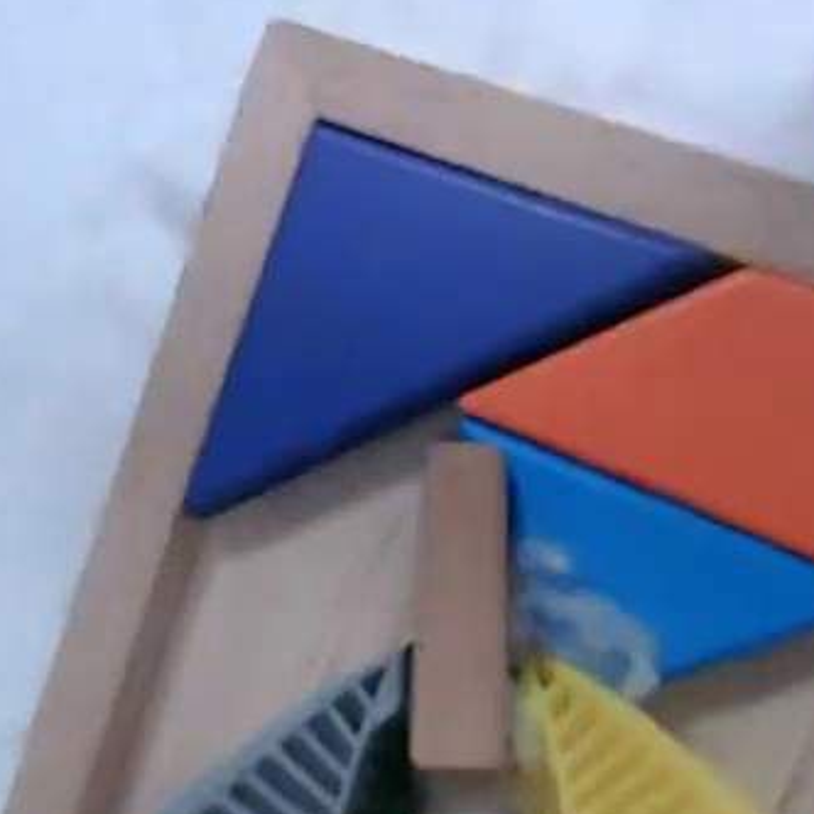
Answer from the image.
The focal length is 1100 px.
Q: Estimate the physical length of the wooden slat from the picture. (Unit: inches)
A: 1.3 inches
